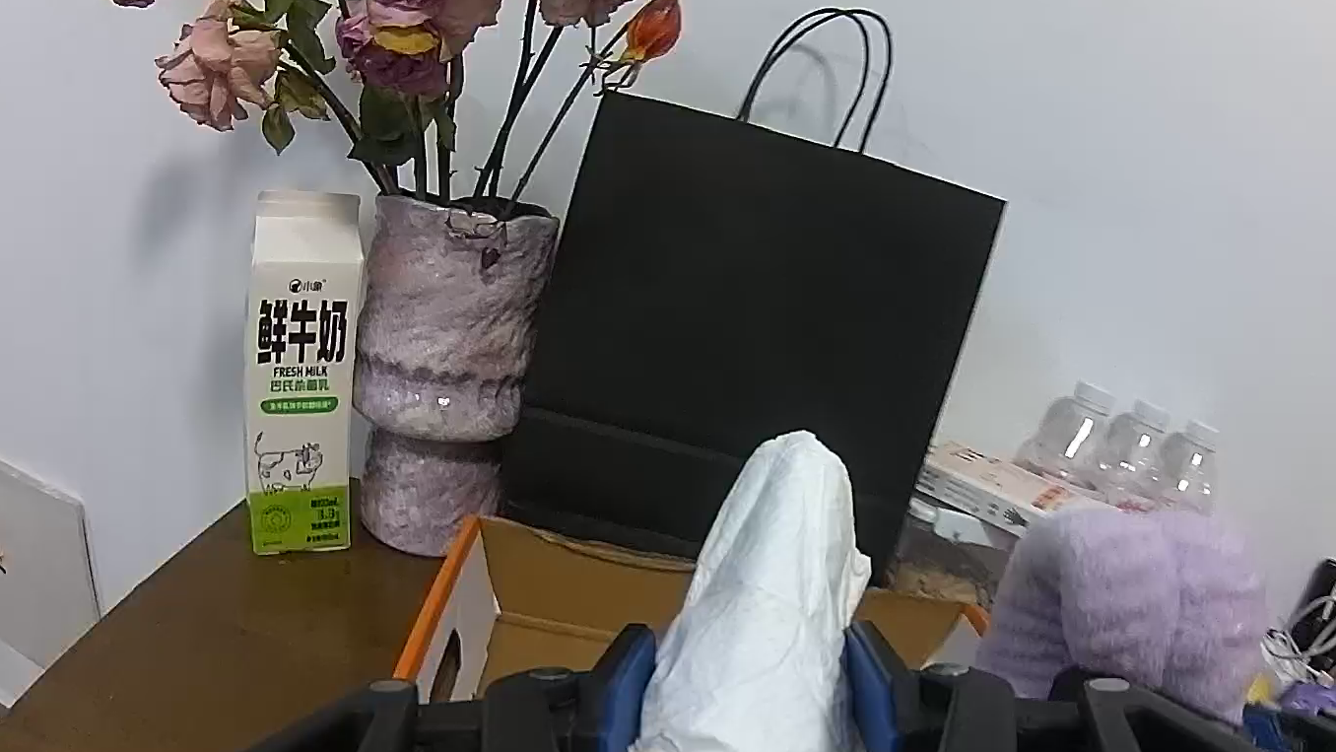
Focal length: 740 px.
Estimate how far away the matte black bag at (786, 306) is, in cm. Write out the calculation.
Real span: about 25.0 cm
Opposite edges: (560, 241), (957, 355)
Span in the image = sqrt((957 - 560)^2 + (355 - 241)^2) = 413 px
Depth = focal length * real span / span in the image = 740 * 25.0 / 413 = 44.8 cm
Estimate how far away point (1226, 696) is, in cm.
13.6
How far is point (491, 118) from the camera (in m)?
0.489
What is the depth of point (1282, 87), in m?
0.474
